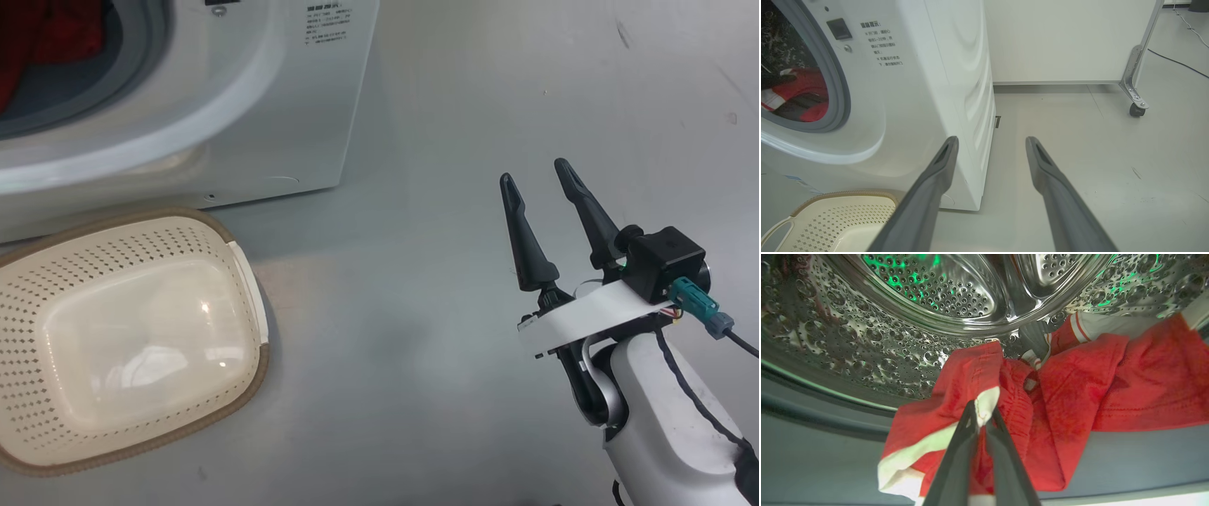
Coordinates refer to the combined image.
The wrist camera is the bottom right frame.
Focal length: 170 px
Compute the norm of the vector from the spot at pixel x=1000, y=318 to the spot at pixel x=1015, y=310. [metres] 0.032 metres
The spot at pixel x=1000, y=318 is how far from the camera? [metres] 0.332 metres
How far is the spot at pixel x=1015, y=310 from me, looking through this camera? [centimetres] 31.8 centimetres
